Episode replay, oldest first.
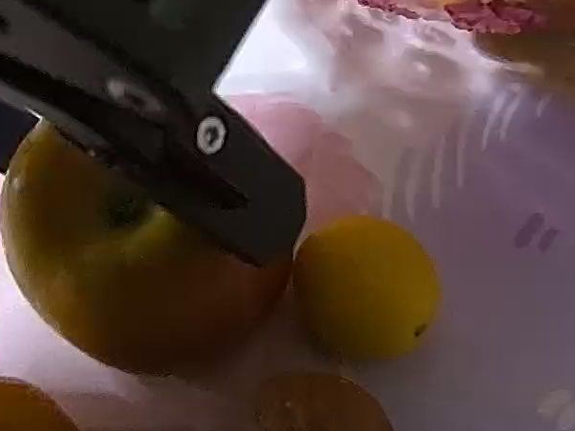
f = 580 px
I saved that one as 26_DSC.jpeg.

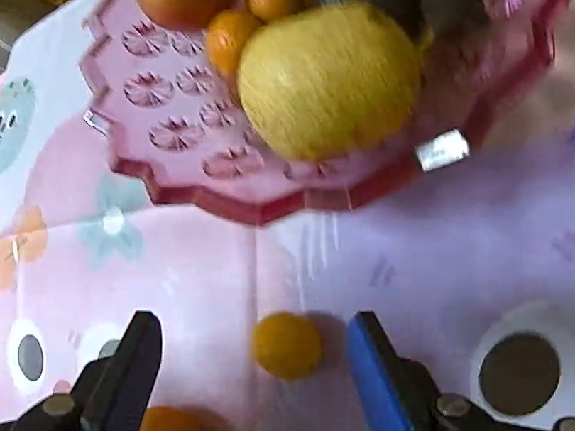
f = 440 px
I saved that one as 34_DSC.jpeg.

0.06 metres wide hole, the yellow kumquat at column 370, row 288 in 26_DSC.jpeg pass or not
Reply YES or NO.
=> YES
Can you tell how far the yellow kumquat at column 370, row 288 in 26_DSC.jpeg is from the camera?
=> Approximately 0.123 metres.
